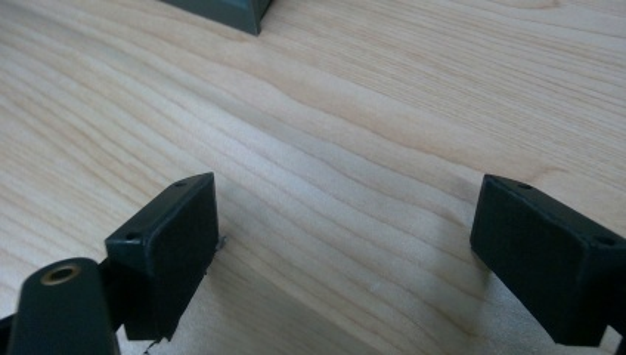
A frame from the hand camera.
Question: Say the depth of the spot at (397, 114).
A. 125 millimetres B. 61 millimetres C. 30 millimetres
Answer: A.

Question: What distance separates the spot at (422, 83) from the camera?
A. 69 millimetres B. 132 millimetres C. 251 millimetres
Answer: B.

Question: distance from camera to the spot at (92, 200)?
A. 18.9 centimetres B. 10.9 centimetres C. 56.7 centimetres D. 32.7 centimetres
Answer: B.

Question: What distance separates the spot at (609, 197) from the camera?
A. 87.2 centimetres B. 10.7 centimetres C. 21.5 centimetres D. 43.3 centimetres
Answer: B.

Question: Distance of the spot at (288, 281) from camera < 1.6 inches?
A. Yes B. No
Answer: B.

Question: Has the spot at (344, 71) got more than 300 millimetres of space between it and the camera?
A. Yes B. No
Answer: B.

